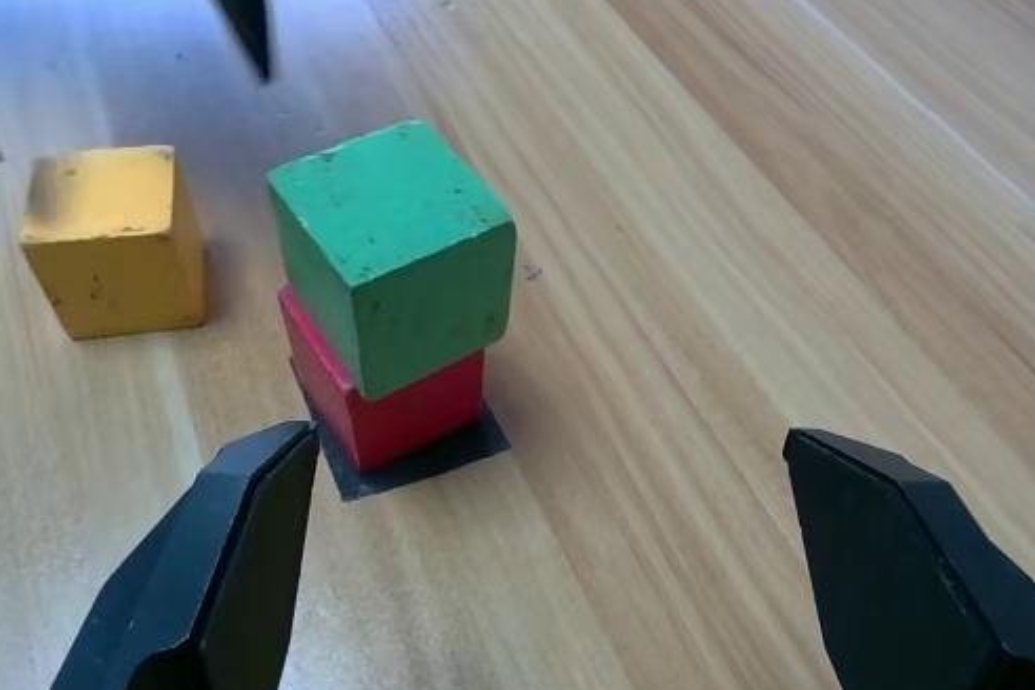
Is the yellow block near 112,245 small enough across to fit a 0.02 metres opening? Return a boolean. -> False
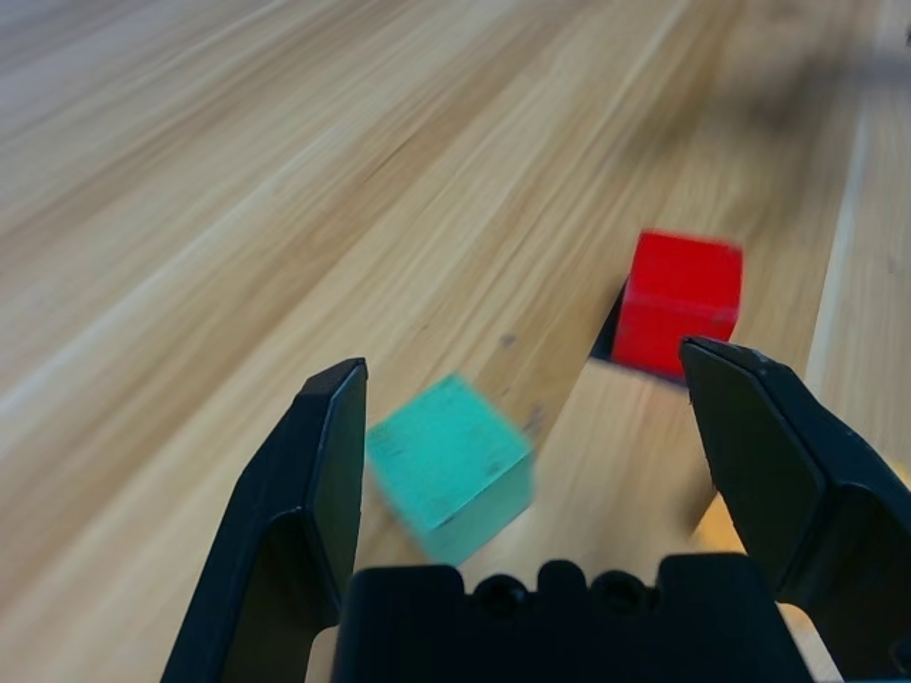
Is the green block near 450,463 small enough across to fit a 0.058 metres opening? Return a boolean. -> True
